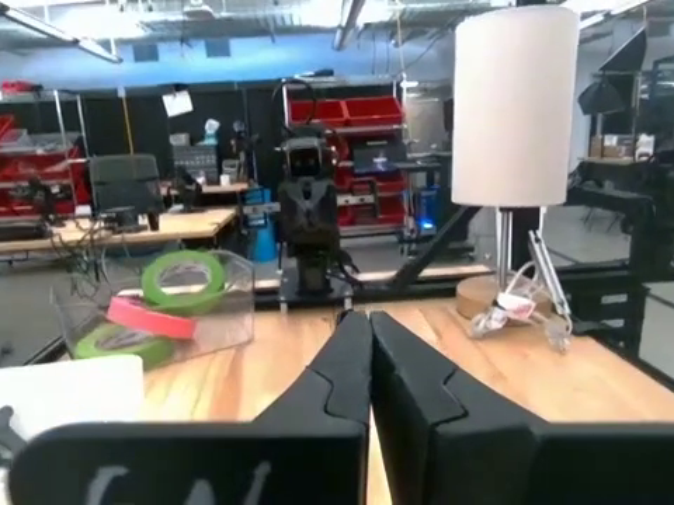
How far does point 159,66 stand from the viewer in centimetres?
482.1

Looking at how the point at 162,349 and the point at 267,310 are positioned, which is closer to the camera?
the point at 162,349

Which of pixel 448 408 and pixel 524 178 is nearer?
pixel 448 408

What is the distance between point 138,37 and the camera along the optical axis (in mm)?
4747

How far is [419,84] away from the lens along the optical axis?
4821 mm

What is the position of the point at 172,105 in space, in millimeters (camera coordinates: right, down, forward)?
(-1728, -1533, 4718)

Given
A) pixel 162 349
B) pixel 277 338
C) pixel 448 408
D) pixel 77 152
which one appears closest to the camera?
pixel 448 408

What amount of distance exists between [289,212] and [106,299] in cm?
28.0

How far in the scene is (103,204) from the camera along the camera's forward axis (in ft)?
10.686

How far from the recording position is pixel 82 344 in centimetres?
57.0

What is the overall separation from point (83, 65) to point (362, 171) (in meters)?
3.142

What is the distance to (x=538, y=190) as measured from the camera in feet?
1.966

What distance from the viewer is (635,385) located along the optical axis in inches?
19.15

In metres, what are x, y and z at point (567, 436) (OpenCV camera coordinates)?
(0.018, 0.014, 0.035)

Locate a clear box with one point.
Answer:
(235, 303)

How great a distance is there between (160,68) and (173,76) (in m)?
0.153

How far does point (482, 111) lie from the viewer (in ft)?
1.972

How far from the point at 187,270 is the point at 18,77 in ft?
17.434
